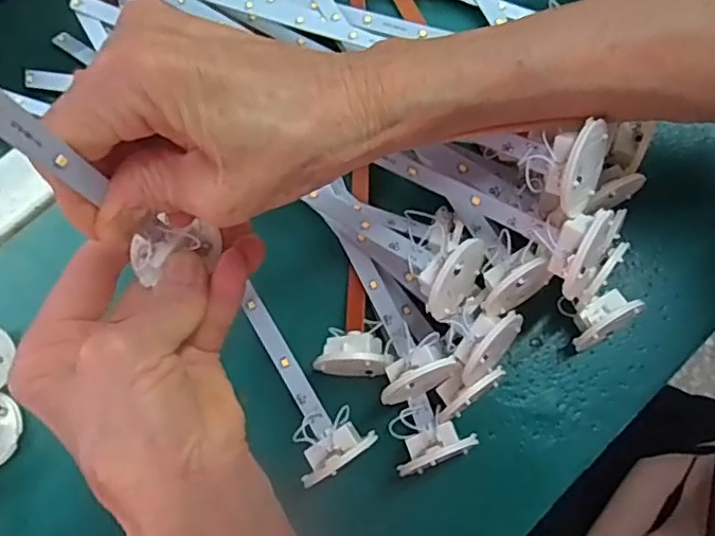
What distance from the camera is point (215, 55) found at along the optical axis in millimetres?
188

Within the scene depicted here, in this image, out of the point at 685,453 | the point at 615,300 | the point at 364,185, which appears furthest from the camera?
the point at 685,453

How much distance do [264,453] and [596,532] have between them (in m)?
0.247

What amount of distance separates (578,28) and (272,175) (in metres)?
0.117

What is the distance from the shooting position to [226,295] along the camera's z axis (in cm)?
25.8

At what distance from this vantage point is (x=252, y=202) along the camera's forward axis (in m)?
0.202

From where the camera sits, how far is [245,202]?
0.201m

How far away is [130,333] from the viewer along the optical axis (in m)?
0.226

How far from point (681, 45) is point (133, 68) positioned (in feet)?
0.588

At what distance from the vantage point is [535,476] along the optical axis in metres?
0.292

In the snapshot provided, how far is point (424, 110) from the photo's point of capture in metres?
0.200

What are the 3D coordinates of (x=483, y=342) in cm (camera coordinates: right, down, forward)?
(5.4, 3.1, 25.5)

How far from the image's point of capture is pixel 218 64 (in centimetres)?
18.7

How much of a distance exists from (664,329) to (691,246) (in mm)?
57

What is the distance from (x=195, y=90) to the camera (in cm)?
18.5

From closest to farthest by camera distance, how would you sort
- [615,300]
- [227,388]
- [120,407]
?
1. [120,407]
2. [227,388]
3. [615,300]

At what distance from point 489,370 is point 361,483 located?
0.273 feet

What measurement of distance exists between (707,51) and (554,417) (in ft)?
0.602

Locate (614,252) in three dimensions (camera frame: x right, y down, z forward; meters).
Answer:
(0.114, -0.007, 0.258)

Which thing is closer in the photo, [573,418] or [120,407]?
[120,407]

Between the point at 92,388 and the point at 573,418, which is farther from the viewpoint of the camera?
the point at 573,418

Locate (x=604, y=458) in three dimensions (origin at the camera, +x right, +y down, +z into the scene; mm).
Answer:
(176, 135, 420)

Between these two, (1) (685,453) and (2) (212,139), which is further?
(1) (685,453)
